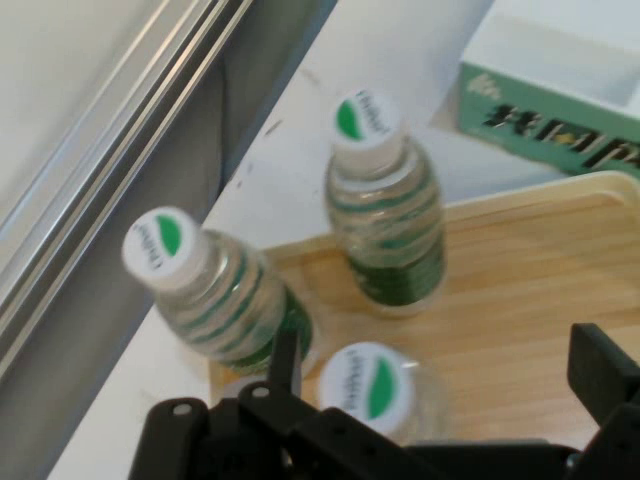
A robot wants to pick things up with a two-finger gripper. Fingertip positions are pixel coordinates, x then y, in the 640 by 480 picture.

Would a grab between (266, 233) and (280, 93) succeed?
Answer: No

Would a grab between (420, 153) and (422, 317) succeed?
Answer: No

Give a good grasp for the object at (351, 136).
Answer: [[314, 190], [437, 148]]

